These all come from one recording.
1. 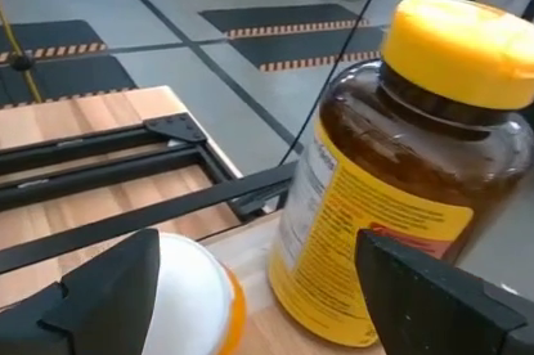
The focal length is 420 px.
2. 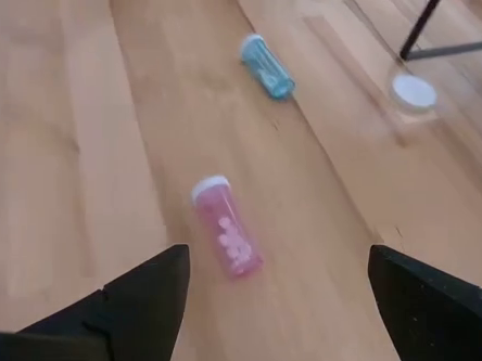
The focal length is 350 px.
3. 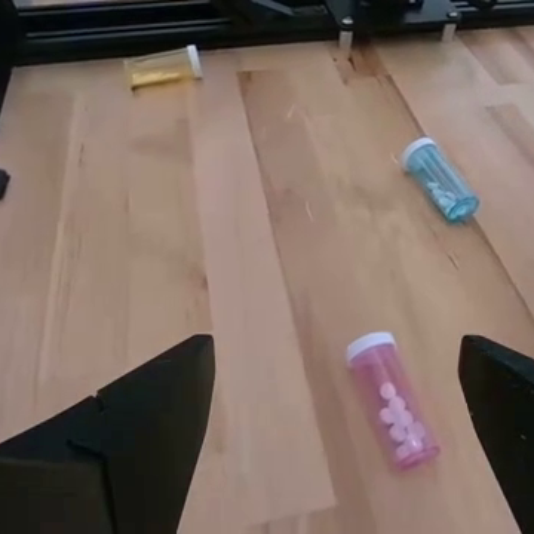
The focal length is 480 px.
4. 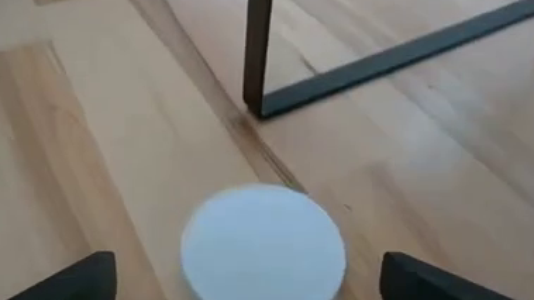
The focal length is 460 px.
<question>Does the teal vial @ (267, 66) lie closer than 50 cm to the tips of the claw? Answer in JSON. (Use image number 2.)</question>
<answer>{"answer": true}</answer>
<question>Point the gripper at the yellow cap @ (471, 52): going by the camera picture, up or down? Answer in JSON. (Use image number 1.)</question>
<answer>{"answer": "up"}</answer>
